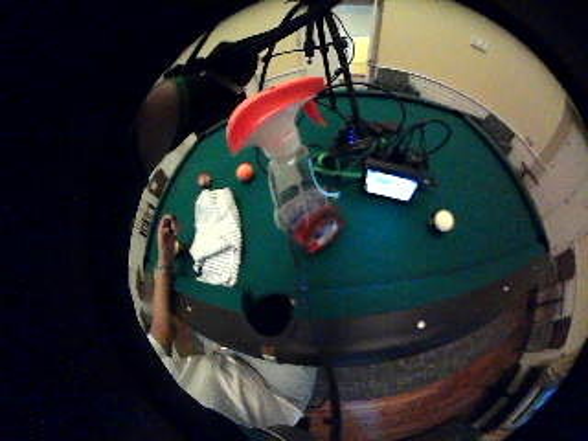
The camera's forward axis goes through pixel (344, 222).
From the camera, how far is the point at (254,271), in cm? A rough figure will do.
Its depth is about 28 cm.

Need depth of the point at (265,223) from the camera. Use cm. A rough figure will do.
It's 34 cm away.

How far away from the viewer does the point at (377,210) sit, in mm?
It's roughly 345 mm from the lens.

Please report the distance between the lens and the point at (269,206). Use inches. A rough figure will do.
The camera is 14 in from the point at (269,206).

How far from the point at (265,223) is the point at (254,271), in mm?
Approximately 118 mm.

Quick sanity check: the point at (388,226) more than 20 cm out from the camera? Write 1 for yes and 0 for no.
1

